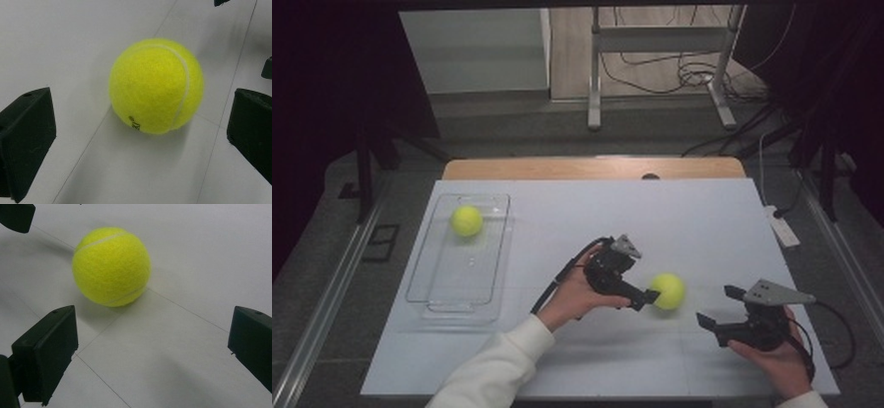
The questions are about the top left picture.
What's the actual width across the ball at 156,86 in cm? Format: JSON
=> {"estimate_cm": 6.2}
